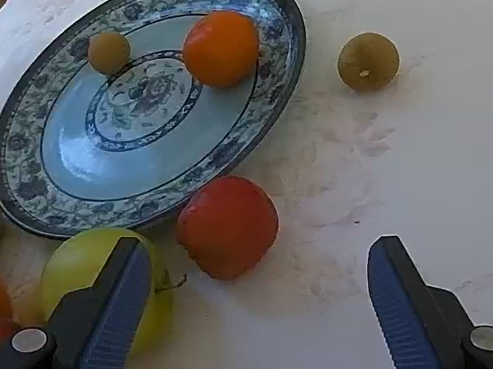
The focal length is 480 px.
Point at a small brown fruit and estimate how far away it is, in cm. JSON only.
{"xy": [366, 60], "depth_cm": 18.6}
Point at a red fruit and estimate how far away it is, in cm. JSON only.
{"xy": [228, 224], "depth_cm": 14.8}
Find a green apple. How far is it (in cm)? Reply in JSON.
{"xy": [73, 266], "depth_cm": 13.7}
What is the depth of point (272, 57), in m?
0.219
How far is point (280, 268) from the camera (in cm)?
15.9
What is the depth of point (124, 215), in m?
0.184
